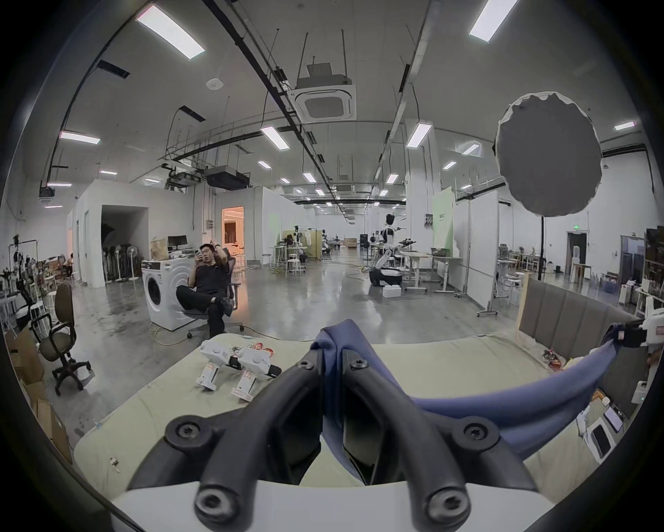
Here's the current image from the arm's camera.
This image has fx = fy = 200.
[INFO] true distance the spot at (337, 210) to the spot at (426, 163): 3.56 meters.
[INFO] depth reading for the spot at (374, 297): 3.47 meters.
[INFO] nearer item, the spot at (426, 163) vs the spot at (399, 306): The spot at (399, 306).
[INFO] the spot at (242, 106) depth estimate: 3.36 meters.
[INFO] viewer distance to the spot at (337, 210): 7.12 meters.
